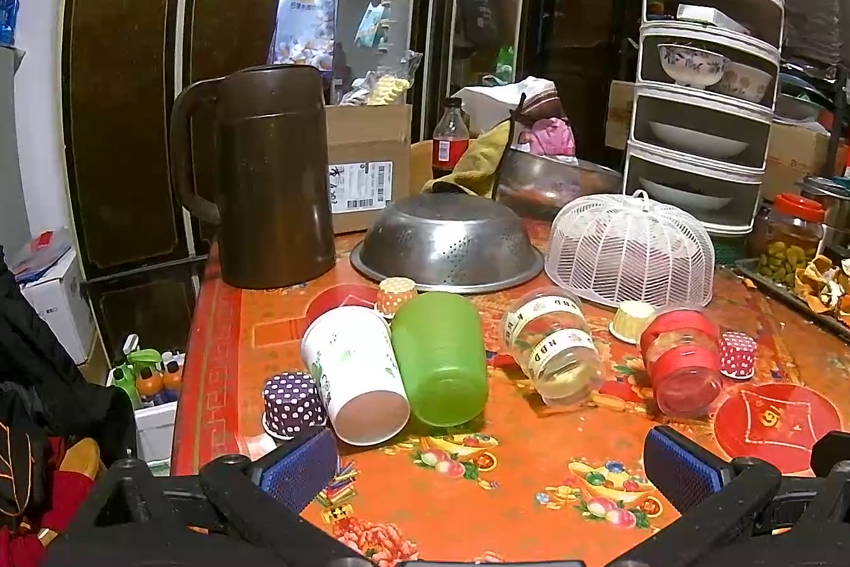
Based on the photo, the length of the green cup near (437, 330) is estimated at 9.8 centimeters.
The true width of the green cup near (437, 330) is 5.9 centimeters.
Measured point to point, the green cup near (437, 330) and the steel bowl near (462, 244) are 23.4 centimeters apart.
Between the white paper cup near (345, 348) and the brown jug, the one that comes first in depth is the white paper cup.
